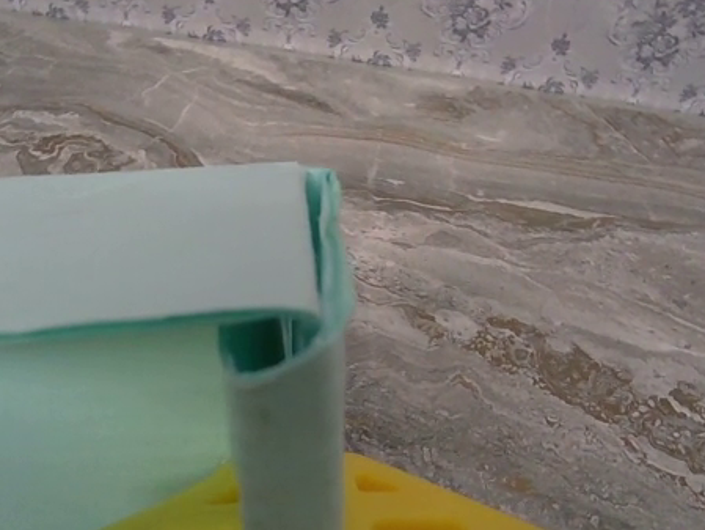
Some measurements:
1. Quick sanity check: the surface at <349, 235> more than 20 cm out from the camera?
yes
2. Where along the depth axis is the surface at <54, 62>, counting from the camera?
34.3 cm
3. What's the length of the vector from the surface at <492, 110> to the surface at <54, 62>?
25.8 cm
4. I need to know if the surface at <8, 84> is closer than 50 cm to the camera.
yes
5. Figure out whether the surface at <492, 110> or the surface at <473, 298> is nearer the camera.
the surface at <473, 298>
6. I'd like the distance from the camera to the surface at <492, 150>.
33.2 cm
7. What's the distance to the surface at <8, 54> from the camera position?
34.4 cm
